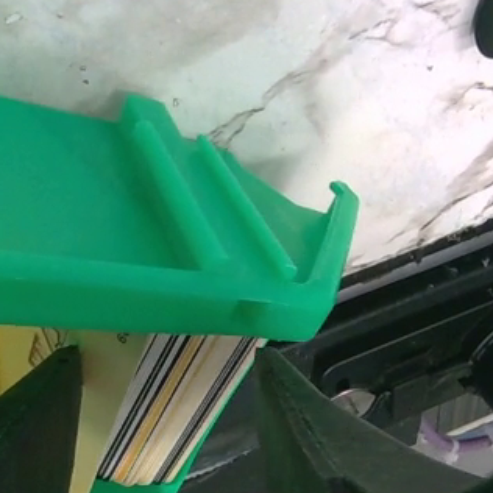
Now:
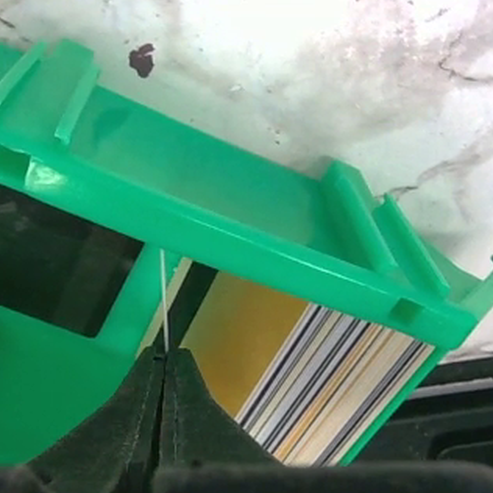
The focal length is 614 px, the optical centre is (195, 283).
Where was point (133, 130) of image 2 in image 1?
out of view
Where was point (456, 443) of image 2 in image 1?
[338, 358]
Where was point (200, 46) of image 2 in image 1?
out of view
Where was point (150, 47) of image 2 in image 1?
out of view
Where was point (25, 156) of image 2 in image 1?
out of view
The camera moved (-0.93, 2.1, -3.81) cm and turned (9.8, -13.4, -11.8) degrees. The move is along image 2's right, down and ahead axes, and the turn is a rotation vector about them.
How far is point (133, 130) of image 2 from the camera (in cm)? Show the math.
In image 1: out of view, so can't triangulate
Depth ~ 16.9 cm
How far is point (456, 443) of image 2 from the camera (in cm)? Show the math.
In image 1: (338, 358)
Lens distortion: small
Without the rotation = (338, 358) rotated by (-9.8, 13.4, 11.8) degrees = (477, 527)
Shift in y = 527 - 443 = 84 px
Pixels from centre = 527 - 283 = 244 px
Depth = (focal length * move down - pixels from centre * move ahead) / shift = (614 * 2.1 - 244 * (-3.81)) / 84 = (1289.4 - (-929.64)) / 84 = 2219.04 / 84 = 26.4 cm
